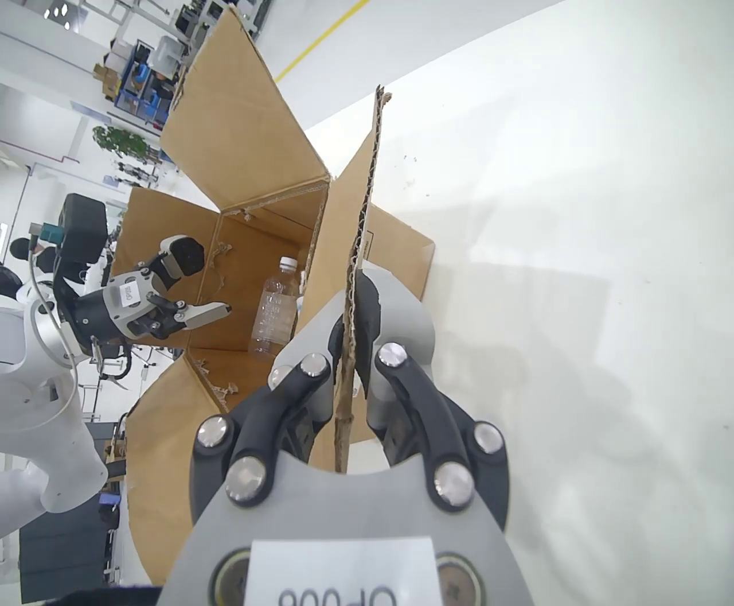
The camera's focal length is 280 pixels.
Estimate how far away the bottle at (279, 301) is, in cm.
45.7
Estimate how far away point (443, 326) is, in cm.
29.2
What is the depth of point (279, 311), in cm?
43.5
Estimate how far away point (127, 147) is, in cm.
515.4
